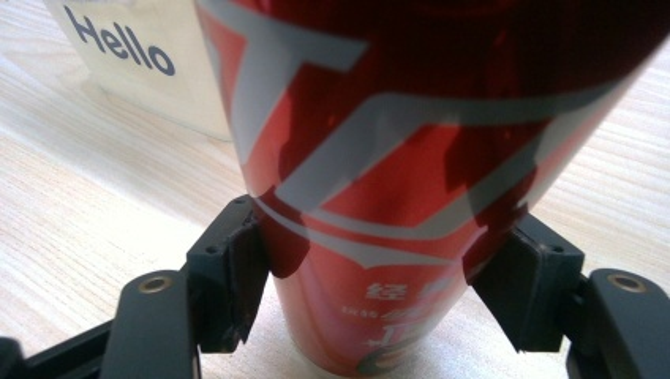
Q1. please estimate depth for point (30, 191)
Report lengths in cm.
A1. 17.3 centimetres or so.

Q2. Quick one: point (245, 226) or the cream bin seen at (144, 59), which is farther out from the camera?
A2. The more distant is the cream bin seen at (144, 59).

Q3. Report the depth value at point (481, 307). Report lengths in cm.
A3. About 14.2 centimetres.

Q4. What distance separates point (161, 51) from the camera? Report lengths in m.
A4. The depth is 0.161 metres.

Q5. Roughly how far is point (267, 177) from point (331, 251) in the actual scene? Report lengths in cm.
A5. approx 1.7 centimetres

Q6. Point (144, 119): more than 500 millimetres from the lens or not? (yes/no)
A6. no

